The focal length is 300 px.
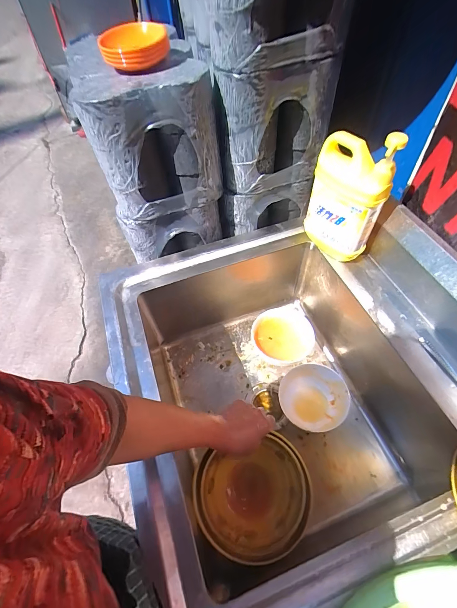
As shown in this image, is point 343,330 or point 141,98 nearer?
point 141,98

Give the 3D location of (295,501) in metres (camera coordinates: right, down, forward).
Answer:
(0.112, 0.331, 0.508)

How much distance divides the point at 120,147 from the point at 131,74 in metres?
0.117

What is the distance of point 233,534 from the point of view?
490 millimetres

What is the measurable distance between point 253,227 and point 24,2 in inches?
90.30

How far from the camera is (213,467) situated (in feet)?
1.753

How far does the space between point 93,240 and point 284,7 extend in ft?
5.592

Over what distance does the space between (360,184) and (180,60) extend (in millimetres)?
367

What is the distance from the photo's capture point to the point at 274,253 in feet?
2.271

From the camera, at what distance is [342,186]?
0.547 m

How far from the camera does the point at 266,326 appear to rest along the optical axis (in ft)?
2.520

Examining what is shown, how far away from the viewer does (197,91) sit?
1.555 ft

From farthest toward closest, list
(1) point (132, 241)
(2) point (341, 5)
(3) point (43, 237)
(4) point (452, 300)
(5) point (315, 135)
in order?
(3) point (43, 237), (1) point (132, 241), (5) point (315, 135), (4) point (452, 300), (2) point (341, 5)

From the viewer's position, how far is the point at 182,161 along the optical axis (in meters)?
0.548

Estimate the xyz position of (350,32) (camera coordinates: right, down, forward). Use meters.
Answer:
(0.183, -0.407, 0.454)

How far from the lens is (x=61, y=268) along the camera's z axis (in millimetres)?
1745

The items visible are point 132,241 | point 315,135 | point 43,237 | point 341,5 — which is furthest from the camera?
point 43,237

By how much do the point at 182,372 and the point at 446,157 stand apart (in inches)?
26.82

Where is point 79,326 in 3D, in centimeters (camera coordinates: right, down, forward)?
(-75.6, 11.2, 154.1)

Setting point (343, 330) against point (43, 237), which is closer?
point (343, 330)

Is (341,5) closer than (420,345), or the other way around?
(341,5)

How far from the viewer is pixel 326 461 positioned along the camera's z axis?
2.112 feet

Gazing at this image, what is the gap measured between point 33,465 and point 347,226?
0.567m
